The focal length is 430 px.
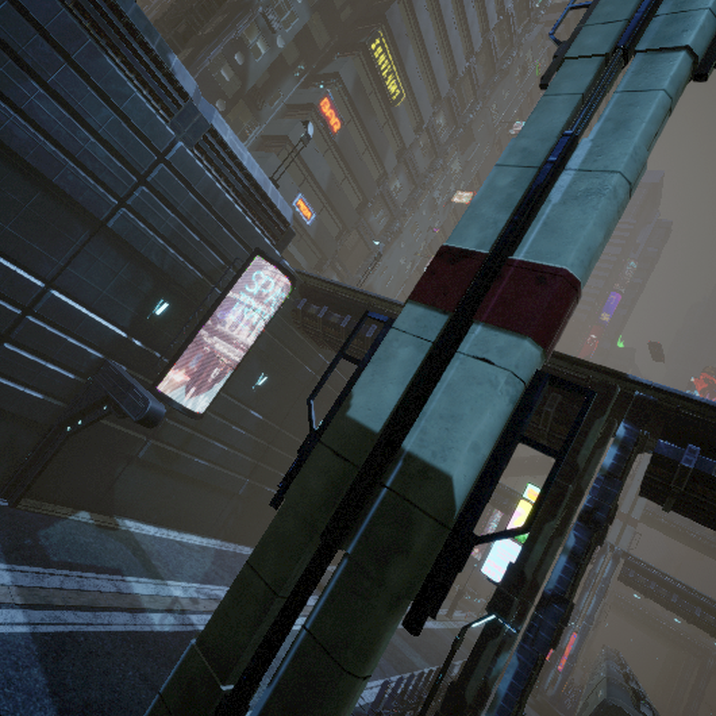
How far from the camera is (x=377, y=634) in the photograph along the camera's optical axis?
194 inches

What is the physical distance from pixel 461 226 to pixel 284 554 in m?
5.49

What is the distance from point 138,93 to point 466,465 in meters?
13.6

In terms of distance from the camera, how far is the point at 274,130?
1098 inches

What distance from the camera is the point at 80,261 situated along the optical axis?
12545 millimetres

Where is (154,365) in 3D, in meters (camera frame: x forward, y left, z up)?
(15.19, 7.26, -0.23)

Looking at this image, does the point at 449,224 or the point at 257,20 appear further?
the point at 449,224

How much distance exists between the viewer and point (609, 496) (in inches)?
425

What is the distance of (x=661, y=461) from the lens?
10.9 metres

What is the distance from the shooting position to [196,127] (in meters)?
13.8

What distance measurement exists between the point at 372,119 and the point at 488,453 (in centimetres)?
3237

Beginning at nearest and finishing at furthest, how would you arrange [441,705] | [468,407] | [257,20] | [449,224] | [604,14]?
[468,407] → [604,14] → [441,705] → [257,20] → [449,224]

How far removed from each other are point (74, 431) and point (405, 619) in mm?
12312

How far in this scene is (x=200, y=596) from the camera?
15.2 meters

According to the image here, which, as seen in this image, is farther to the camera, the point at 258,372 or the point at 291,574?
the point at 258,372

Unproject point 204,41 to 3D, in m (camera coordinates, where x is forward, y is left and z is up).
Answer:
(24.00, 8.98, 18.56)

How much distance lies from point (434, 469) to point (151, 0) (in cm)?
5351

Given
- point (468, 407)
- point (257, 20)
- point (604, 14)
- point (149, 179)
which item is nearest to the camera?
point (468, 407)

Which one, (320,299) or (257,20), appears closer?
(320,299)

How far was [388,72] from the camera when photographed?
101 ft

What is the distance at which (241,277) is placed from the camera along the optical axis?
16910mm

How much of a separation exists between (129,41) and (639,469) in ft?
216

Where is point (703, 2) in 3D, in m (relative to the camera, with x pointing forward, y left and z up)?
(6.94, -5.62, 5.82)
